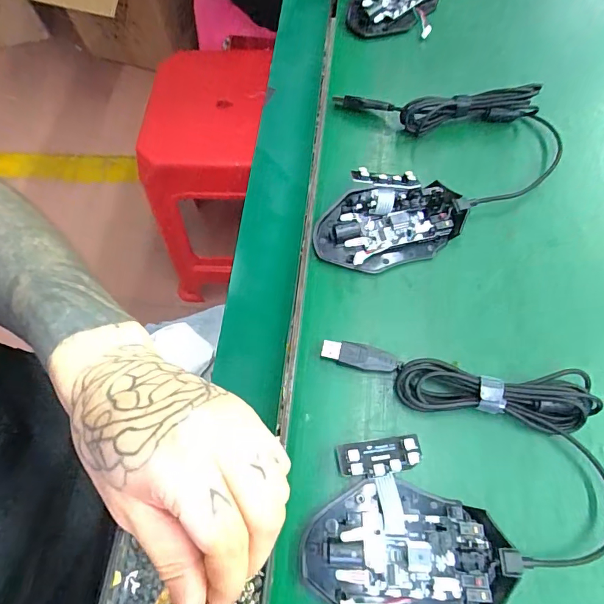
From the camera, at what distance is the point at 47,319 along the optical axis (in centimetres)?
22.2

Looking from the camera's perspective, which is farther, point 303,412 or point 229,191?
point 229,191

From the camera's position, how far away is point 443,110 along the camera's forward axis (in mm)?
383

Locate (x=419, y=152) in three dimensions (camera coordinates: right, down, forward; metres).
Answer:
(0.105, -0.135, 0.391)

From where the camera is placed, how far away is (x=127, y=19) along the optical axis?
4.654 ft

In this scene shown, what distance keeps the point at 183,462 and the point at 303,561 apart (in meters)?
0.14

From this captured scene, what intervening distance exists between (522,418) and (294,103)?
32.9 centimetres

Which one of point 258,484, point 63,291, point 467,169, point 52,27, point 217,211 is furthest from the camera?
point 52,27

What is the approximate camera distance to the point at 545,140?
1.260 feet

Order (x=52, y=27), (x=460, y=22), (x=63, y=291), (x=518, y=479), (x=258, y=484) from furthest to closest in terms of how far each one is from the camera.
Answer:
(x=52, y=27) > (x=460, y=22) > (x=518, y=479) > (x=63, y=291) > (x=258, y=484)

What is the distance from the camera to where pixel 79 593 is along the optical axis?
0.29m

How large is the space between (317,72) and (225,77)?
50.9 cm

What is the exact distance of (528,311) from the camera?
32.0 cm

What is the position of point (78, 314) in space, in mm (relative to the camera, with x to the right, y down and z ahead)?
(-121, 7, 227)

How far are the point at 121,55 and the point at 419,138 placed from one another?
1.62m

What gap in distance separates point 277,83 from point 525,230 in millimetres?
268

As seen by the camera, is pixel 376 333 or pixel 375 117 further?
pixel 375 117

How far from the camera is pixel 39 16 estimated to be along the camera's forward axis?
5.490 ft

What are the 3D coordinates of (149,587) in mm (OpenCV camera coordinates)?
(-86, 160, 233)

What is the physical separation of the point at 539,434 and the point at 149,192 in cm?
77.1

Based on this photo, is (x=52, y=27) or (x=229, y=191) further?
(x=52, y=27)

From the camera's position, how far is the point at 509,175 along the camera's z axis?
38.5cm

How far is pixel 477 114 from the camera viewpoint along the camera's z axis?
391 mm
